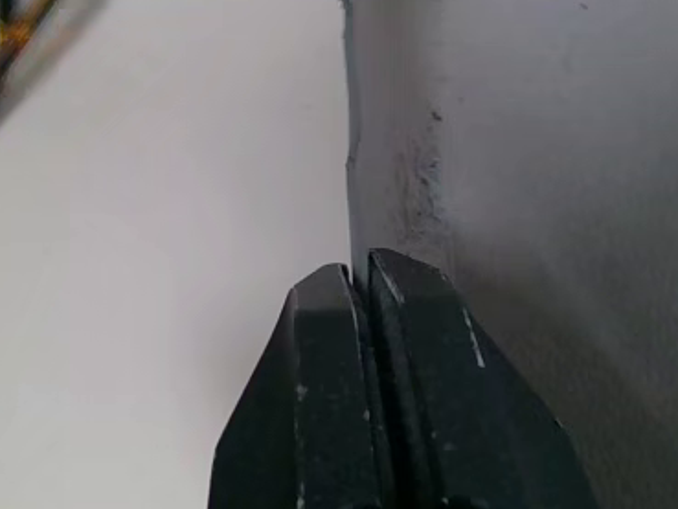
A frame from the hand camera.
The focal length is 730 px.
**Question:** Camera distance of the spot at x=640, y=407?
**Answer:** Approx. 0.099m.

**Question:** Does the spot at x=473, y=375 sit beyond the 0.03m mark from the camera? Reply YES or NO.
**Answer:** YES.

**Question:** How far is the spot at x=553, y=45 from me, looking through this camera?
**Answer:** Approx. 0.133m.

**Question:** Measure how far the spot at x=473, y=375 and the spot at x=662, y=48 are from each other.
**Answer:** Approx. 0.091m.

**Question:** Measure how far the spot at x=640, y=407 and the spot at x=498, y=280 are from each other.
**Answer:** Approx. 0.027m.

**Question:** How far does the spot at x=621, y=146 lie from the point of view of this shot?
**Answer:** Approx. 0.122m.

